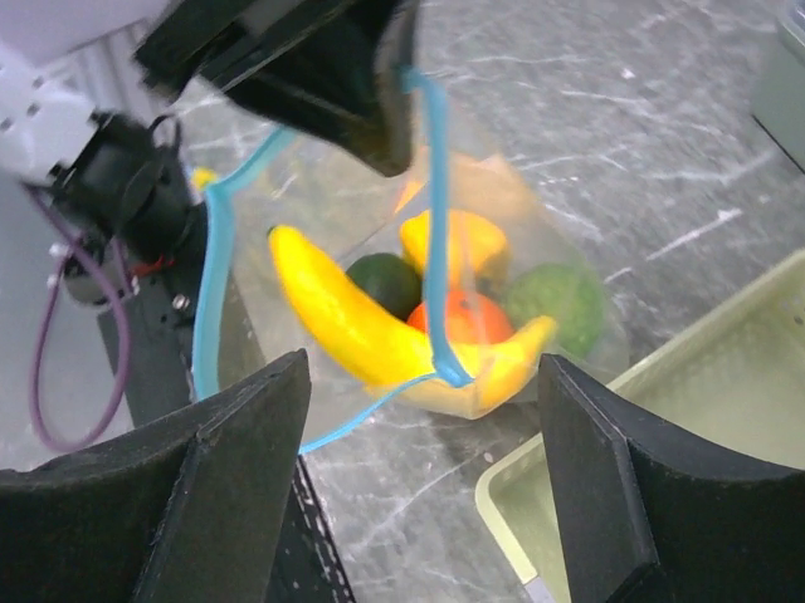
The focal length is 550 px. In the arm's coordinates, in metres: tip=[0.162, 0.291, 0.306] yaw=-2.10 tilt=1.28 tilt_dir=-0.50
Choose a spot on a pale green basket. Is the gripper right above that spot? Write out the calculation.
Pale green basket: at (766, 380)
Where the gripper would land: (477, 475)
Offset right in the picture ≈ 0.228 m
Offset up in the picture ≈ 0.068 m
Picture right, in the arm's axes = (cos(yaw), sin(yaw)) = (cos(-2.10), sin(-2.10)) = (-0.505, -0.863)
Picture up, in the arm's axes = (-sin(yaw), cos(yaw)) = (0.863, -0.505)
Move = offset right × picture right + offset up × picture up = 0.228 × (-0.505, -0.863) + 0.068 × (0.863, -0.505) = (-0.056, -0.231) m
Goal = tip + move = (0.162, 0.291) + (-0.056, -0.231) = (0.106, 0.060) m
Length of the move = √((-0.056)² + (-0.231)²) = 0.238 m
Lined up (within 0.02 m)? 0.238 ≥ 0.02, so no
